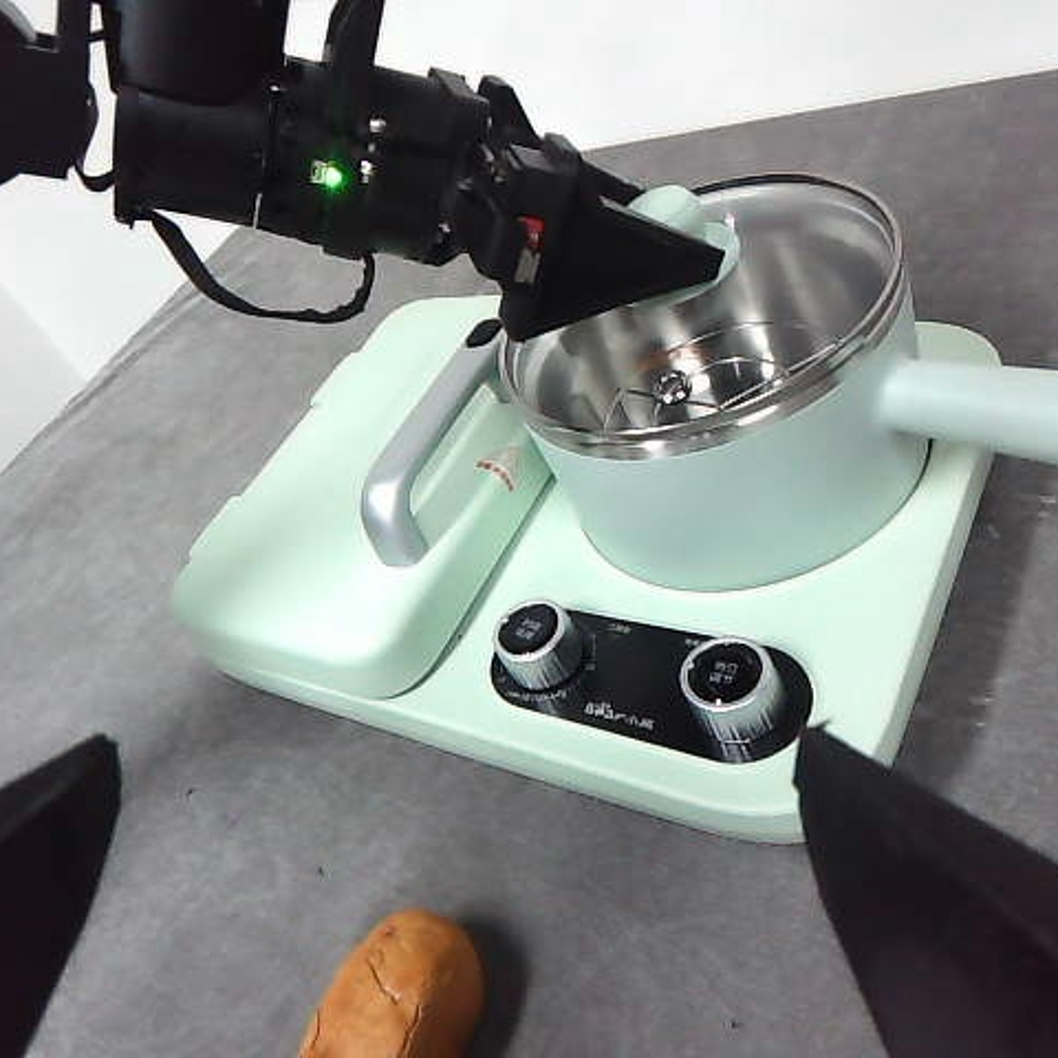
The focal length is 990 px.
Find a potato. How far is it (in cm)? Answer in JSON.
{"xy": [402, 997], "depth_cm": 35.4}
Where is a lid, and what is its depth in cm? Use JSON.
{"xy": [662, 375], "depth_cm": 42.5}
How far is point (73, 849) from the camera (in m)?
0.109
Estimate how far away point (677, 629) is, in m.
0.396
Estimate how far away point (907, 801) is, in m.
0.100
